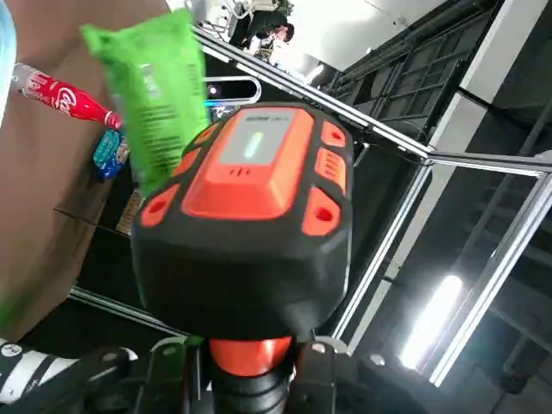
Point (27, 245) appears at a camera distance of 865 mm.
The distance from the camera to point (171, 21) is 171 mm.
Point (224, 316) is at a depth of 84 mm.
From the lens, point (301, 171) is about 104 mm away.
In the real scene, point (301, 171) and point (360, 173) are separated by 1324 mm, point to point.
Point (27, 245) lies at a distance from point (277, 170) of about 1013 mm.
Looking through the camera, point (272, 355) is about 110 mm away.
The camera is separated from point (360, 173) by 1378 mm.
